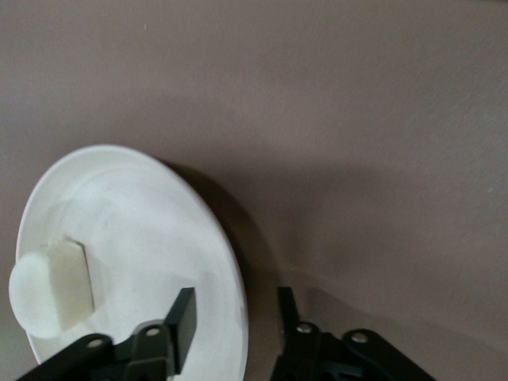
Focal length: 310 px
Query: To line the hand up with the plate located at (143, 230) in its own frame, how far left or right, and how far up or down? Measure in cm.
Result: 6 cm left, then 3 cm up
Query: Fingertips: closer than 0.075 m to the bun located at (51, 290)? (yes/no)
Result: no
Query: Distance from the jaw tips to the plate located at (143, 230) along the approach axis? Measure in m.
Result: roughly 0.04 m
